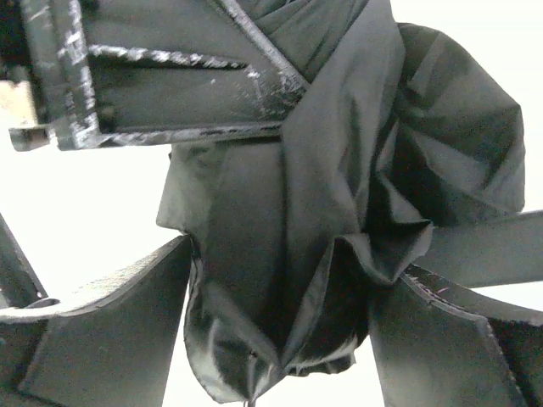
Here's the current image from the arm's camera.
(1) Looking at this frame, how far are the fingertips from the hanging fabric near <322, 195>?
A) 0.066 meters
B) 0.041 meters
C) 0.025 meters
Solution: B) 0.041 meters
